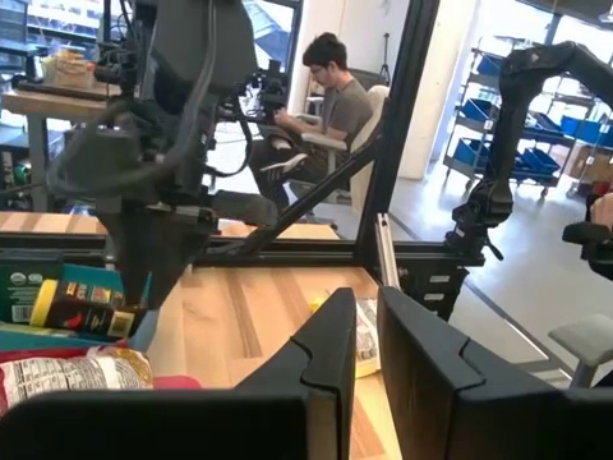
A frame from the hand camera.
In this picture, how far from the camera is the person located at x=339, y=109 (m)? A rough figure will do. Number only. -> 2.2
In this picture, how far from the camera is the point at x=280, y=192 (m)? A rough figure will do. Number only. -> 2.4
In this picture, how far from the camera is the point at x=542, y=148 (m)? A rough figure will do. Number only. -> 4.8
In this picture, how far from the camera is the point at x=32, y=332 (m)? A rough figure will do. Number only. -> 0.4
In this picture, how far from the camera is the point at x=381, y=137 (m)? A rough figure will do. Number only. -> 0.7
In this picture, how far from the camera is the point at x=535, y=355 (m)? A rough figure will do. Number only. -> 2.2
